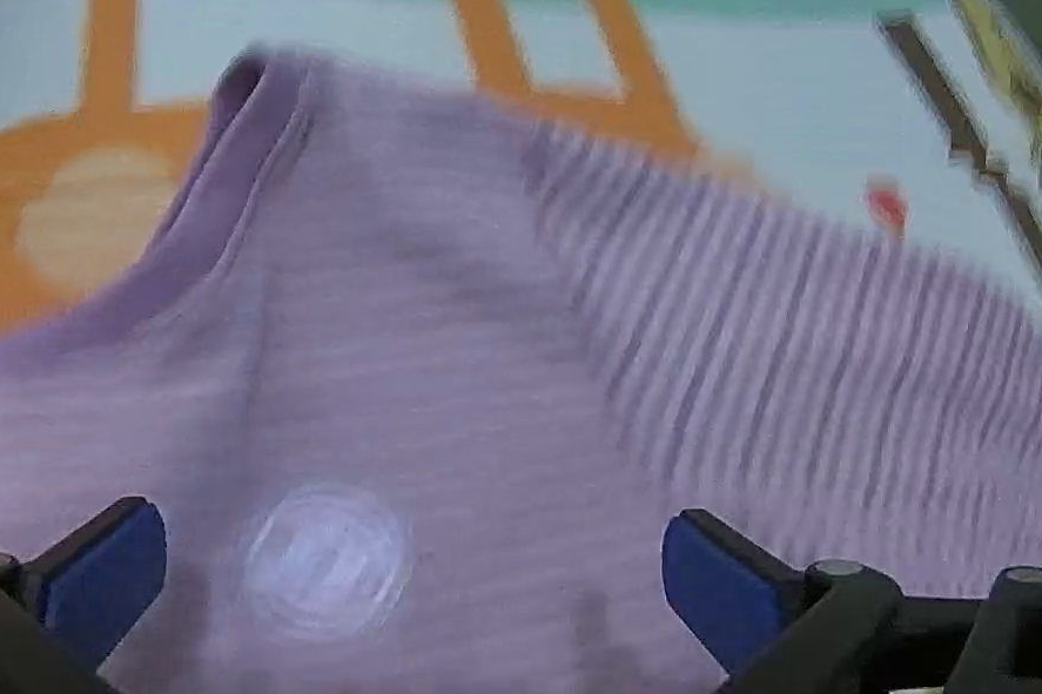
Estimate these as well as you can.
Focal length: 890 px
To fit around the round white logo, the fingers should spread 4.3 cm.
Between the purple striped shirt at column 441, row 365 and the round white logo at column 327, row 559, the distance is 6.4 cm.
